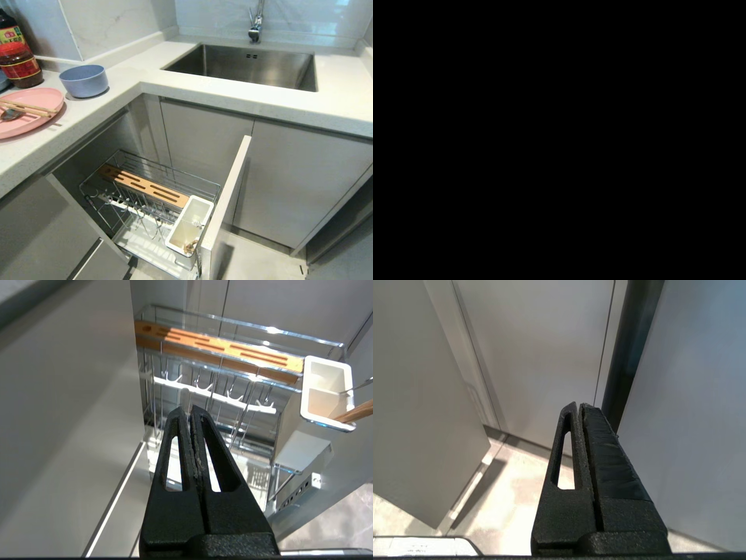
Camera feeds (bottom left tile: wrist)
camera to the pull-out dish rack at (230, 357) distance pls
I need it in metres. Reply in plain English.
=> The estimated depth of the pull-out dish rack at (230, 357) from the camera is 0.504 m.
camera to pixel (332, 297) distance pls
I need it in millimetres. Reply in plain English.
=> The distance between the lens and pixel (332, 297) is 573 mm.
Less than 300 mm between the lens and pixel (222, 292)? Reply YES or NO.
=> NO
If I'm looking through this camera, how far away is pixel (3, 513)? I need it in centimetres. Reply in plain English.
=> Pixel (3, 513) is at a depth of 19.2 cm.
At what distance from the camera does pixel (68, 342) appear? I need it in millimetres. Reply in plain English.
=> The range from the camera to pixel (68, 342) is 215 mm.
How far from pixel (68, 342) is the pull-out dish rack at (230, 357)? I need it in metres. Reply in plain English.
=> The distance of the pull-out dish rack at (230, 357) from pixel (68, 342) is about 0.350 m.
